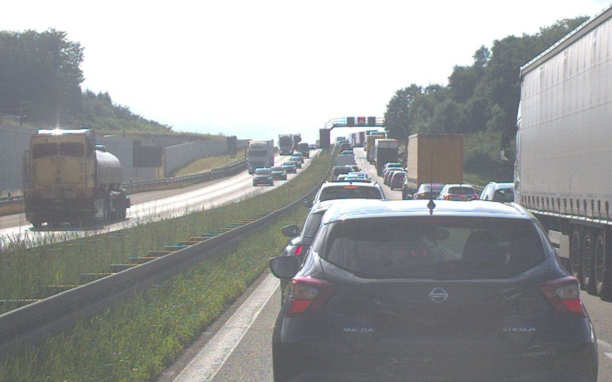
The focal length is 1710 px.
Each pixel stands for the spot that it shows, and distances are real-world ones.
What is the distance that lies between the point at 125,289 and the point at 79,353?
440 cm

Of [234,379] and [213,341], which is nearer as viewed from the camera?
[234,379]

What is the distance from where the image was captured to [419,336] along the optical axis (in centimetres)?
860

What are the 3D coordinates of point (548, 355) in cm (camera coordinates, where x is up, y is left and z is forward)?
(-83, -123, 862)

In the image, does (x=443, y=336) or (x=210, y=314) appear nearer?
(x=443, y=336)

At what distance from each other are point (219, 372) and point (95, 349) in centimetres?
283

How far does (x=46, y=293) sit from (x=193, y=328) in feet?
15.4

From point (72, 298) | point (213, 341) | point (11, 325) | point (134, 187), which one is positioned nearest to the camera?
point (11, 325)

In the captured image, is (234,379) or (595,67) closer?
(234,379)

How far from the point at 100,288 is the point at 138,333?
49 centimetres

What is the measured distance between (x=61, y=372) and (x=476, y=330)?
2791 mm

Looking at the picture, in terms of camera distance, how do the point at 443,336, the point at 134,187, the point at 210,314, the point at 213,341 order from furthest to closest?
1. the point at 134,187
2. the point at 210,314
3. the point at 213,341
4. the point at 443,336

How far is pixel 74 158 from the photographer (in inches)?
2830

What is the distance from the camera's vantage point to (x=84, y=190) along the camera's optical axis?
69.9m

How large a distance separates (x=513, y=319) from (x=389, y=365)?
675 millimetres

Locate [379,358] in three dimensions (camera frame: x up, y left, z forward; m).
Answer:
(-0.85, -0.37, 8.70)

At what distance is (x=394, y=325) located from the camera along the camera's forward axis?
8670 mm

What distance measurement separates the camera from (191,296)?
1911cm

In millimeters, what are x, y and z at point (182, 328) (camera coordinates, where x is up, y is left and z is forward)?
(-1325, 1194, 16615)

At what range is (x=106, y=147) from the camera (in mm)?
70229

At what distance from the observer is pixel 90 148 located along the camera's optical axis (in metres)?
70.1

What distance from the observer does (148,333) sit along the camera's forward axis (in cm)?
1456

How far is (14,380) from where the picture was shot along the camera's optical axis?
8.92 meters
